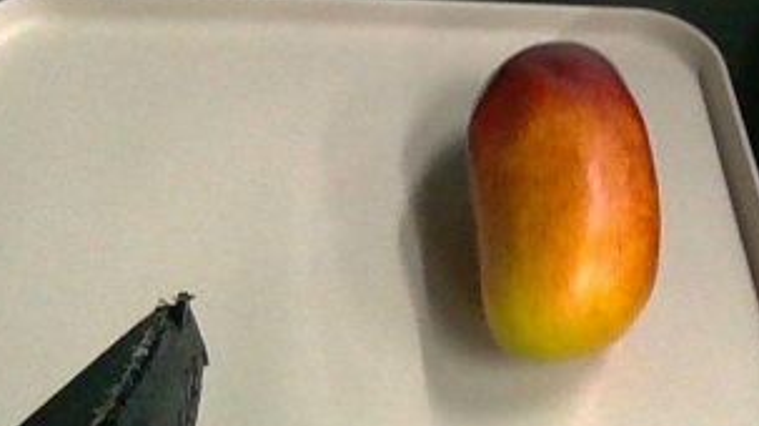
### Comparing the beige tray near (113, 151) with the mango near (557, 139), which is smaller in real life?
the mango

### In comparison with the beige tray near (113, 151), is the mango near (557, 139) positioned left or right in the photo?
right

